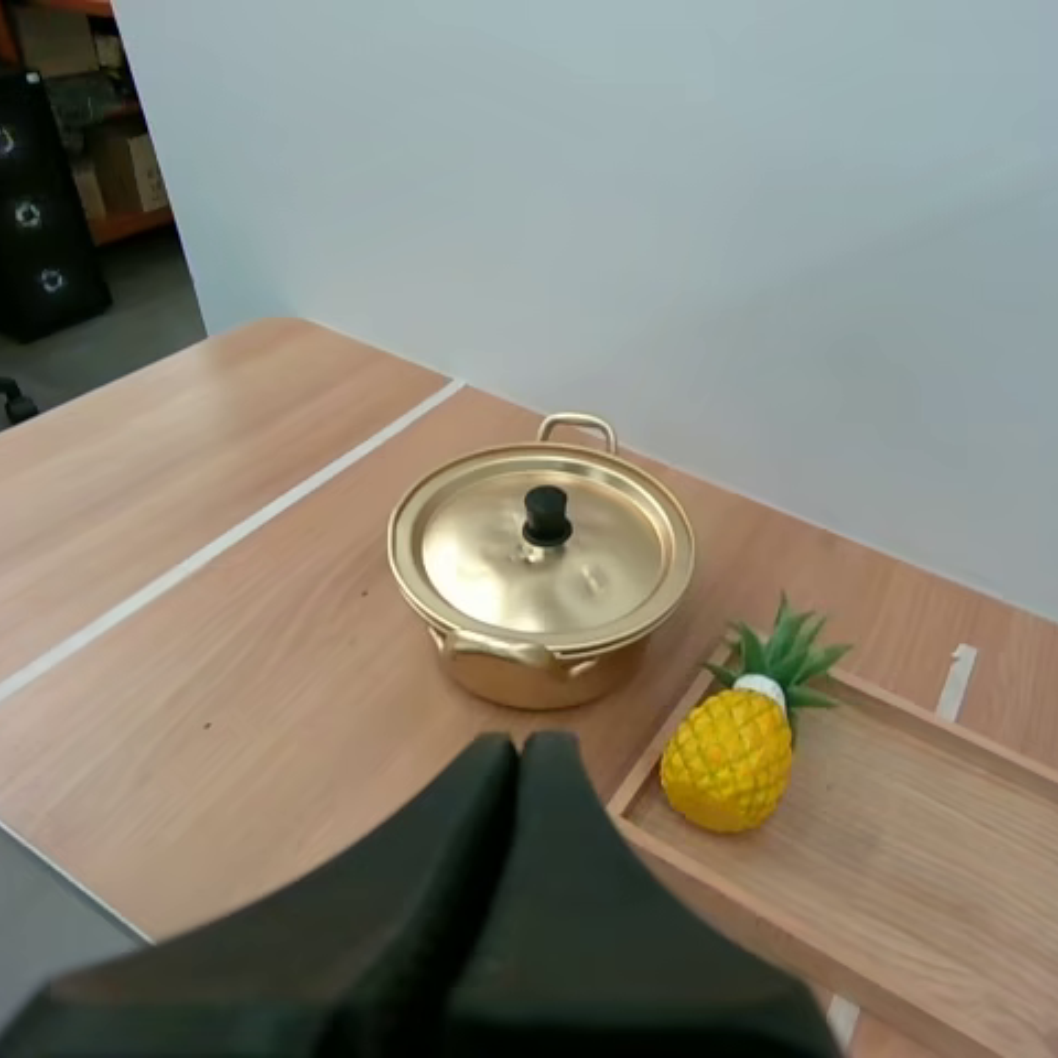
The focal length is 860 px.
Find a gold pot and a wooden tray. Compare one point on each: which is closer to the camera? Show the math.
Gold pot: pixel (538, 552), depth ≈ 46.6 cm
Wooden tray: pixel (995, 904), depth ≈ 40.5 cm
Compare the depths: 40.5 < 46.6
Closer: wooden tray
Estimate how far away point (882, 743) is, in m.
0.472
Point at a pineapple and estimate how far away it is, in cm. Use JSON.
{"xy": [726, 765], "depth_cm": 38.7}
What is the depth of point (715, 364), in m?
0.602
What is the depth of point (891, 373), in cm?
54.0
